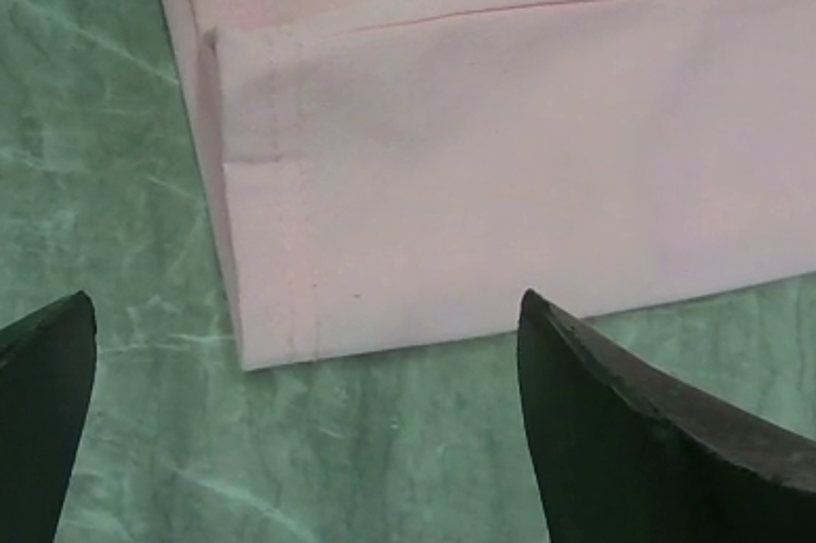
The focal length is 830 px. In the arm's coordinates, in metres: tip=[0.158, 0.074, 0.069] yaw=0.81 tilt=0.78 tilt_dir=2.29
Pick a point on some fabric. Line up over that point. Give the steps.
Fabric: at (592, 9)
Where the gripper would land: (289, 269)
Error right in the picture: about 0.078 m
Error up in the picture: about 0.065 m
Picture right, in the arm's axes = (cos(yaw), sin(yaw)) = (cos(0.81), sin(0.81)) = (0.689, 0.724)
Picture up, in the arm's axes = (-sin(yaw), cos(yaw)) = (-0.724, 0.689)
Move = error right * picture right + error up * picture up = 0.078 * (0.689, 0.724) + 0.065 * (-0.724, 0.689) = (0.007, 0.101) m
Goal = tip + move = (0.158, 0.074) + (0.007, 0.101) = (0.165, 0.175) m
Length of the move = sqrt(0.007^2 + 0.101^2) = 0.101 m
Lined up to begin with (within 0.02 m)? 0.101 >= 0.02, so no
